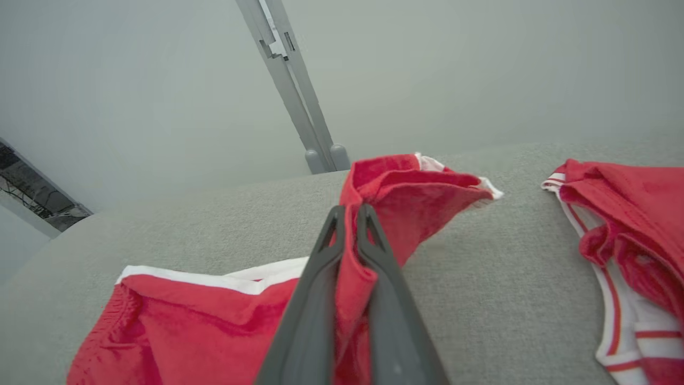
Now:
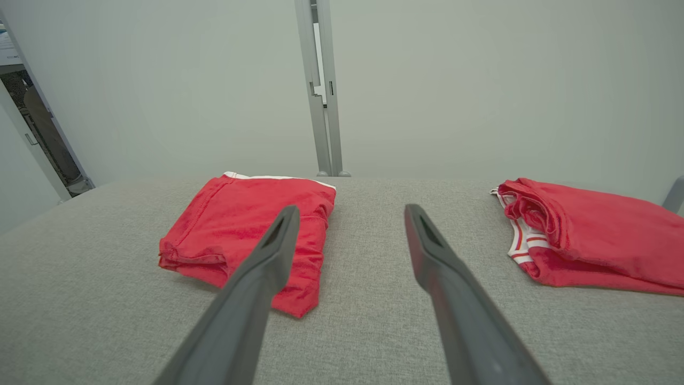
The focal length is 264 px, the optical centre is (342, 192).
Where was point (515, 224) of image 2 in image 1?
[603, 276]
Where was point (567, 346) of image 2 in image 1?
out of view
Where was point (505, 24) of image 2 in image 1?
out of view
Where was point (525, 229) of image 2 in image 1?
[624, 292]
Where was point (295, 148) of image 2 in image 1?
[270, 129]
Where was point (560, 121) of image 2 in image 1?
[623, 22]
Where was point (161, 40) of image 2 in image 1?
[69, 34]
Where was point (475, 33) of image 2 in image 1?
out of view
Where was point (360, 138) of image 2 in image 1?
[344, 100]
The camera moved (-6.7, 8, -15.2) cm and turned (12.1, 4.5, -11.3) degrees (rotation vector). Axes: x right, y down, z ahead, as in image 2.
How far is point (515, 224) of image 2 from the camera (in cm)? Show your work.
Same point in image 1: (603, 276)
Lens distortion: too large to triangulate
Estimated depth: about 31.3 cm
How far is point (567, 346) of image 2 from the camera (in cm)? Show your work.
Same point in image 1: out of view, so can't triangulate
Estimated depth: about 19.3 cm
